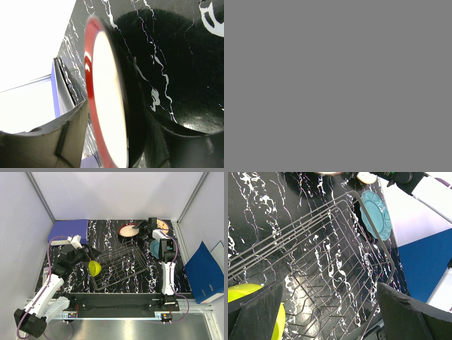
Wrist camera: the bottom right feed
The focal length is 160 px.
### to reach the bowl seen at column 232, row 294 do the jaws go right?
No.

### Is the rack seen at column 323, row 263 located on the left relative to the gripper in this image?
Yes.

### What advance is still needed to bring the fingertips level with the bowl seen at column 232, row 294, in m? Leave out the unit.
0.023

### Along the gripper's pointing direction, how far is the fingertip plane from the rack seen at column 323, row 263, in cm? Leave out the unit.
20.6

